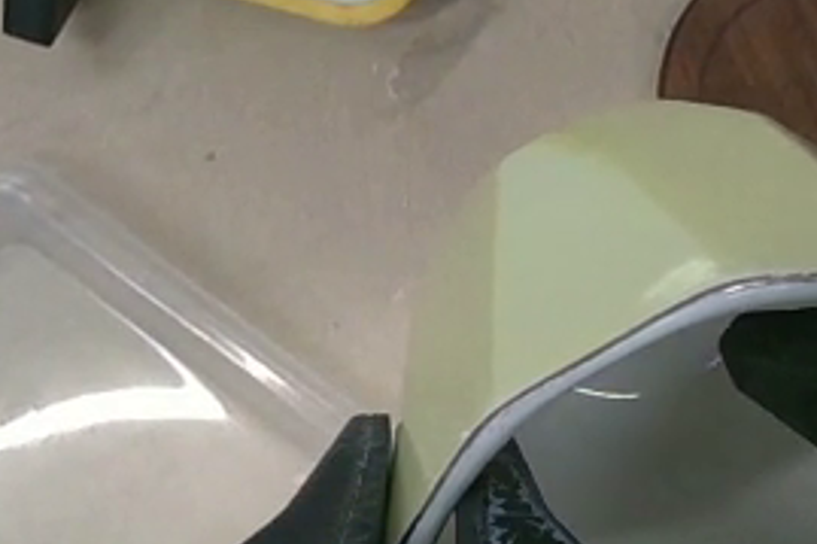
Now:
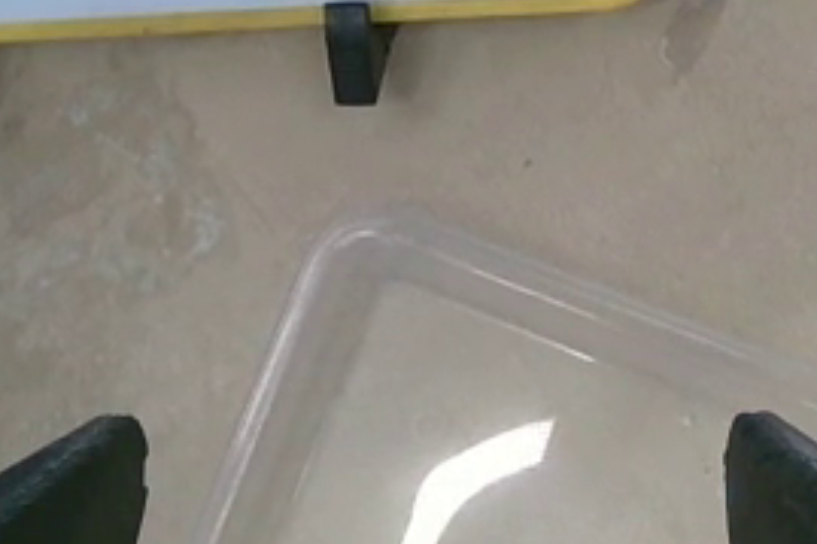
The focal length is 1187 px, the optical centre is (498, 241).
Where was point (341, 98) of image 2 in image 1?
[10, 28]
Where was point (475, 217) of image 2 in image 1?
[135, 198]
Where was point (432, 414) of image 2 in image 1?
[28, 401]
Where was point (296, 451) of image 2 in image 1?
out of view
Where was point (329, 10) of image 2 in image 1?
out of view
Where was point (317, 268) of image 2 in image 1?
out of view
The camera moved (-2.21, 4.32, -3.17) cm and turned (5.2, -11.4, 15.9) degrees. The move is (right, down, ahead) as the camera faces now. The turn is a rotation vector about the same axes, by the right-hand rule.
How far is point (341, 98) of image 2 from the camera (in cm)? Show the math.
Match in image 1: (10, 28)
Lens distortion: small
With the camera's turn undone = (10, 28) rotated by (-5.2, 11.4, -15.9) degrees = (246, 247)
Parallax in y = 247 - 98 = 149 px
Pixels from centre = 247 - 241 = 6 px
Depth = (focal length × move down - pixels from centre × move ahead) / parallax = (1187 × 4.32 - 6 × (-3.17)) / 149 = (5127.84 - (-19.02)) / 149 = 5146.86 / 149 = 34.5 cm
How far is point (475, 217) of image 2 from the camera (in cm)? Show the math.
Match in image 1: (135, 198)
Lens distortion: small
With the camera's turn undone = (135, 198) rotated by (-5.2, 11.4, -15.9) degrees = (394, 370)
Parallax in y = 370 - 217 = 153 px
Pixels from centre = 370 - 241 = 129 px
Depth = (focal length × move down - pixels from centre × move ahead) / parallax = (1187 × 4.32 - 129 × (-3.17)) / 153 = (5127.84 - (-408.93)) / 153 = 5536.77 / 153 = 36.2 cm
